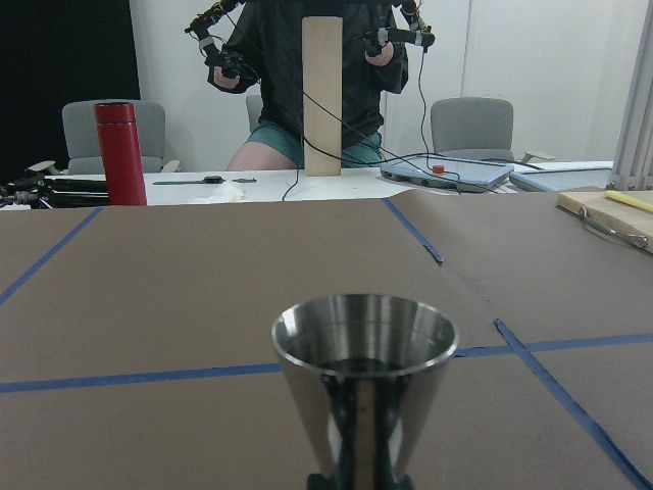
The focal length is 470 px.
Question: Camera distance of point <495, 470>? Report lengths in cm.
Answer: ~24.1 cm.

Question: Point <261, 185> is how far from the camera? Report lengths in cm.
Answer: ~120.1 cm.

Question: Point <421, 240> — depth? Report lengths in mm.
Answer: ~545 mm.

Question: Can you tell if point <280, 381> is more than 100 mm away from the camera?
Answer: Yes.

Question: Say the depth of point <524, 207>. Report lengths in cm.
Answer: ~66.4 cm.

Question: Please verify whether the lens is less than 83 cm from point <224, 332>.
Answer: Yes.

